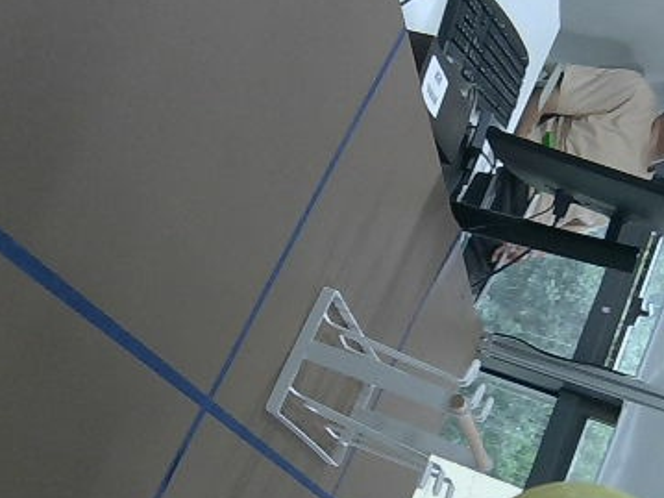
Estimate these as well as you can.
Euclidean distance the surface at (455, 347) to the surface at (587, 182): 38.7 cm
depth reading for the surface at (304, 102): 69.3 cm
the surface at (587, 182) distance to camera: 107.3 cm
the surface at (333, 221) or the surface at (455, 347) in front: the surface at (333, 221)
